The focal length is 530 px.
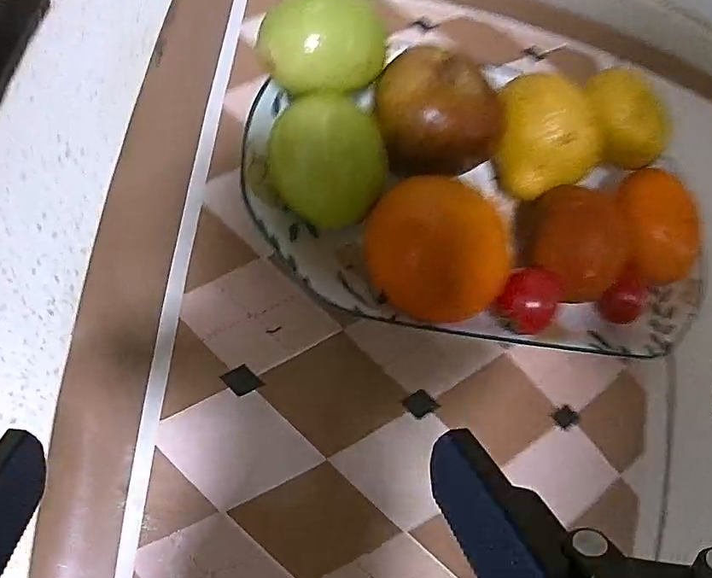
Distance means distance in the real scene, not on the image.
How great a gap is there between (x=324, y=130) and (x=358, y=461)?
14.5 centimetres

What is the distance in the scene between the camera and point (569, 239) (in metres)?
0.23

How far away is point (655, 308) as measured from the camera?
0.27 metres

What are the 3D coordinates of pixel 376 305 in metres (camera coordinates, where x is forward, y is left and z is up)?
(0.229, -0.009, -0.007)

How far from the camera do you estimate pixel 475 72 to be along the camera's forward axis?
0.23 meters

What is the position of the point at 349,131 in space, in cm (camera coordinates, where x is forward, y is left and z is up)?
(21.2, 0.1, 6.5)

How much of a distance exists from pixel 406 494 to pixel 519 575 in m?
0.16

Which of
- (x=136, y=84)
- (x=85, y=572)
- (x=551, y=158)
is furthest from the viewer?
(x=136, y=84)

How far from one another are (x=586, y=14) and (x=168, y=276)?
0.38 metres

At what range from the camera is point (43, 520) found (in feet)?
0.63

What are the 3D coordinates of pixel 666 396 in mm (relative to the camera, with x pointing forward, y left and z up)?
(274, -193, -63)

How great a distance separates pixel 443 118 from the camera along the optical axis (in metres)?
0.22

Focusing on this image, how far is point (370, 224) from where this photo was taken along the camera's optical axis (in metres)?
0.22

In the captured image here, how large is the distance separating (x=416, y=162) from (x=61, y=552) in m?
0.24

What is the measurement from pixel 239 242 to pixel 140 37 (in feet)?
0.51

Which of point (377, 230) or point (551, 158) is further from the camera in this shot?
point (551, 158)

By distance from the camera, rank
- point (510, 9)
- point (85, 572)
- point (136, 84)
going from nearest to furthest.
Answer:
point (85, 572)
point (136, 84)
point (510, 9)

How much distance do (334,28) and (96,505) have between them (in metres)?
0.24

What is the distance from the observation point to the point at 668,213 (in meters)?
0.24

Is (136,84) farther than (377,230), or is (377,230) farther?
(136,84)

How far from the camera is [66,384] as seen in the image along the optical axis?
0.693ft

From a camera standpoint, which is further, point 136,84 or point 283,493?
point 136,84

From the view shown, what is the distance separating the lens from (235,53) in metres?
0.28
